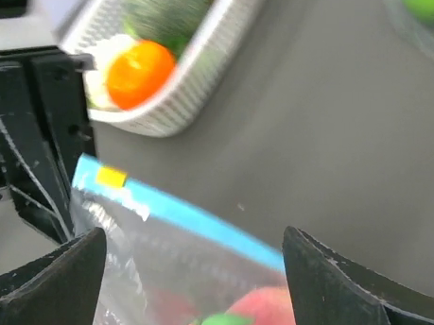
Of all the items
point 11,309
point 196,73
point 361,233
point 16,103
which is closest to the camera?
point 11,309

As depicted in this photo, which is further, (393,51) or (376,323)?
(393,51)

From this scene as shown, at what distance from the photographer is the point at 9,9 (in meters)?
0.194

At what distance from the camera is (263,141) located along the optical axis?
430mm

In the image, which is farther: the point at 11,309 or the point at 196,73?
the point at 196,73

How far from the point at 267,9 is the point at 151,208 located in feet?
1.384

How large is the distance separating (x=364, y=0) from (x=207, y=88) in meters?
0.217

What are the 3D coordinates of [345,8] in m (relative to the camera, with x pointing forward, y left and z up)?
(0.471, -0.158, 0.189)

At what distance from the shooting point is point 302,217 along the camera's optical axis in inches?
14.55

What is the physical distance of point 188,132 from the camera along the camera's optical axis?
0.482m

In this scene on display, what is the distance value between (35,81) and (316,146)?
11.25 inches

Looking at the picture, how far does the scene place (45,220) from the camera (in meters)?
0.226

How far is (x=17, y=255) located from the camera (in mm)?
508

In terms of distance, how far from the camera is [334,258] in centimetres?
11.1

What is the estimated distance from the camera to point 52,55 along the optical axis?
0.687 feet

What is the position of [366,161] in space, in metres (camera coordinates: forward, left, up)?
(0.370, -0.147, 0.000)

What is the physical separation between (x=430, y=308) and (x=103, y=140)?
0.515 meters
